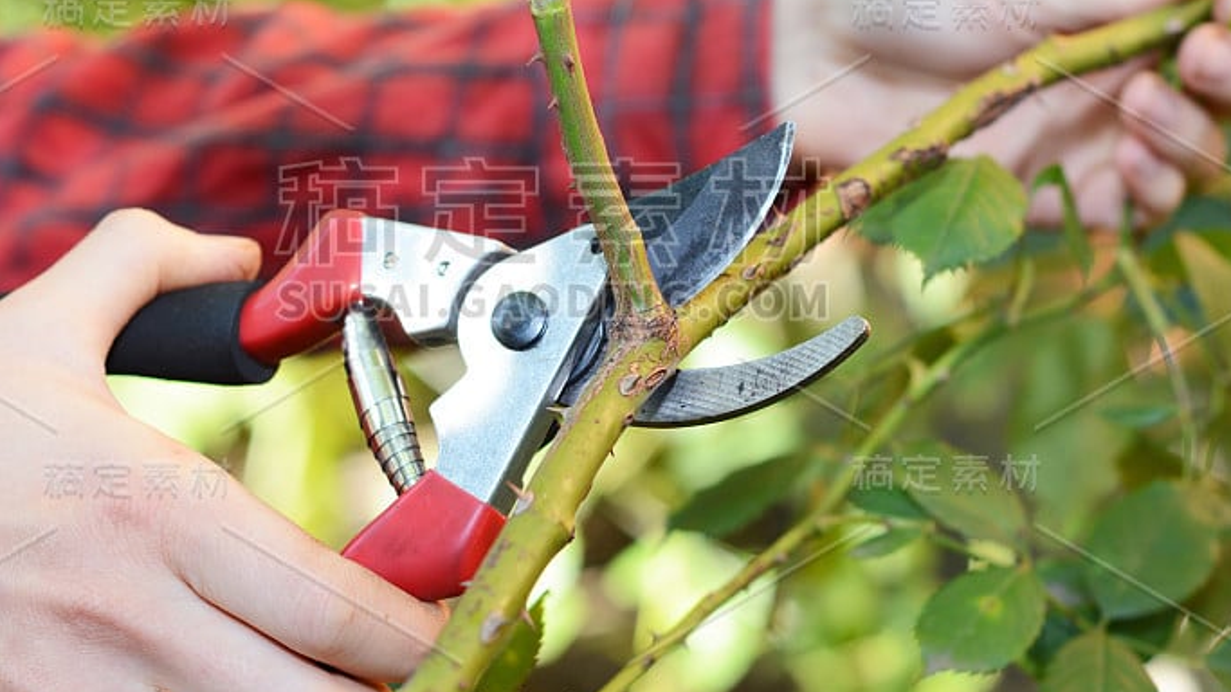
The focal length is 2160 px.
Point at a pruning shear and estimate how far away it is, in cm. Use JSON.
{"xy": [496, 341], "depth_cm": 46.0}
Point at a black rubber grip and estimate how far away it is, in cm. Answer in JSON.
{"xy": [159, 336], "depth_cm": 47.9}
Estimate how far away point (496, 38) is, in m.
0.717
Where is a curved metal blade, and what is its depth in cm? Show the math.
Pixel: (748, 381)
Edge pixels: (631, 422), (869, 334)
Size in pixels = √((869 − 631)² + (422 − 334)²) = 254 px
Actual size ≈ 5.1 cm
Depth = focal length × actual size / size in pixels = 2160 × 5.1 / 254 = 43.4 cm
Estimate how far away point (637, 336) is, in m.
0.416
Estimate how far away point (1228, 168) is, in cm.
59.9
